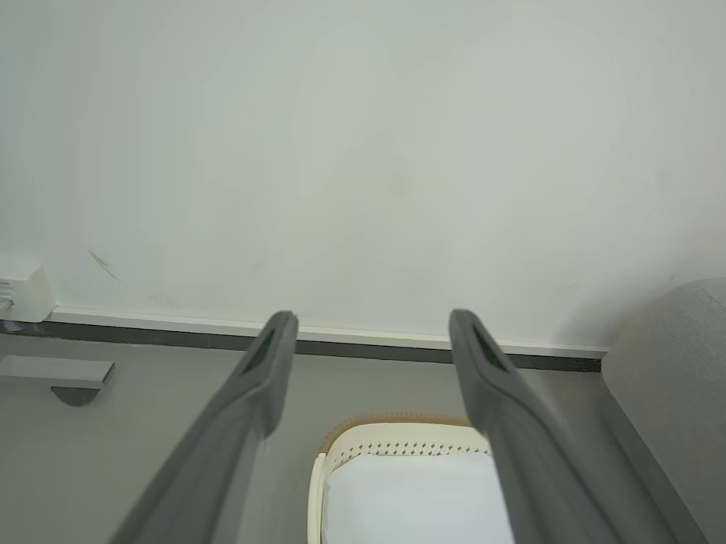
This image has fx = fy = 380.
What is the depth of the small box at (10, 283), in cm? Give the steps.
Actual span ≈ 11.5 cm
Opposite edges: (1, 256), (25, 321)
Apparent span = √((25 - 1)² + (321 - 256)²) = 69 px
Distance = focal length × actual span / apparent span = 380 × 11.5 / 69 = 63.3 cm
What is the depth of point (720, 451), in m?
0.457
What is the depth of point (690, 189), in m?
0.608
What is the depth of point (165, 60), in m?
0.469
